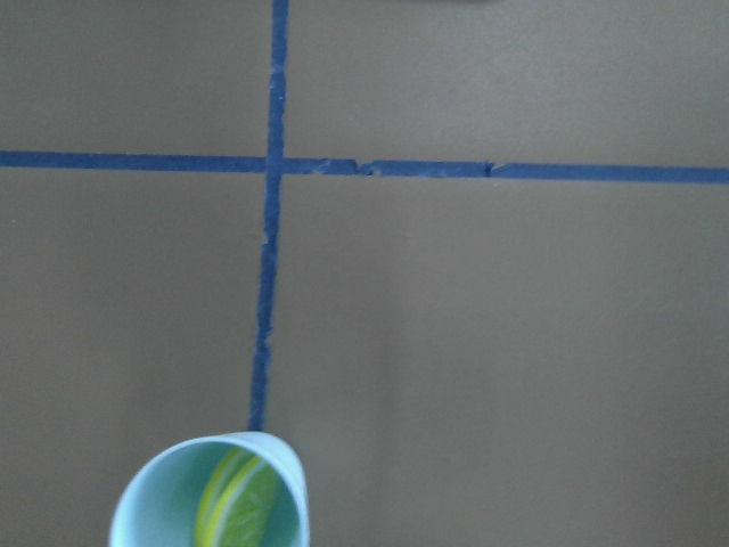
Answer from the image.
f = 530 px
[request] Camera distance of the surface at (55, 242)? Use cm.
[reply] 30.9 cm
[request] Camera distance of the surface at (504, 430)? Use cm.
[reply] 29.6 cm
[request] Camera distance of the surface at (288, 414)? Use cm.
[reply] 29.7 cm
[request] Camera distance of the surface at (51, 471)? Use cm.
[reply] 29.2 cm
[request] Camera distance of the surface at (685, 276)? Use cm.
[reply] 30.8 cm
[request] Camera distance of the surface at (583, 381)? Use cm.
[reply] 30.0 cm
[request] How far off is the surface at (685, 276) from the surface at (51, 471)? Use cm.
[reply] 37.8 cm
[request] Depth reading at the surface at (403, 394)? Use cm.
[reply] 29.8 cm
